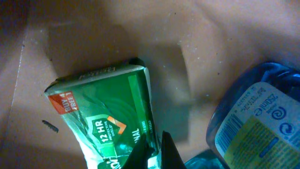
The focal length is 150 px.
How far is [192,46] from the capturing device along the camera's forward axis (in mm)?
103

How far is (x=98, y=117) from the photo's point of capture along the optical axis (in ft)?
0.29

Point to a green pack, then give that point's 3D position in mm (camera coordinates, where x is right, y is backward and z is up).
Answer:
(113,126), at (-22, -92, -26)

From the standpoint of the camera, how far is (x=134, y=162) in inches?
2.40

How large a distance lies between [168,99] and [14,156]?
13.8 centimetres

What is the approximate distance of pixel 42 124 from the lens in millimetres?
117

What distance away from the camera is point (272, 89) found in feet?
0.29

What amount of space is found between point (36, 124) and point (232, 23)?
16.0 cm

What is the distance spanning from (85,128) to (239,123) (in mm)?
97

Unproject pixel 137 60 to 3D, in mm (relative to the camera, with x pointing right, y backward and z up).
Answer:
(-7, -101, 15)

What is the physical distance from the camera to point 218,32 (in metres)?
0.10

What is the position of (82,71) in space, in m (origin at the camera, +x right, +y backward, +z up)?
(-0.045, -0.103, 0.008)

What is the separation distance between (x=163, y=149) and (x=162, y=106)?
0.05 m

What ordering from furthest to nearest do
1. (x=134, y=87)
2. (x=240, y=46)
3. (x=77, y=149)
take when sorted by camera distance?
1. (x=77, y=149)
2. (x=240, y=46)
3. (x=134, y=87)

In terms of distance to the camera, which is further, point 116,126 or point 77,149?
point 77,149

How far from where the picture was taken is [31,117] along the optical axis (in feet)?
0.37

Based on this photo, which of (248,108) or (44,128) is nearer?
(248,108)

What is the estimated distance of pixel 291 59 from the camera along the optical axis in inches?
4.45
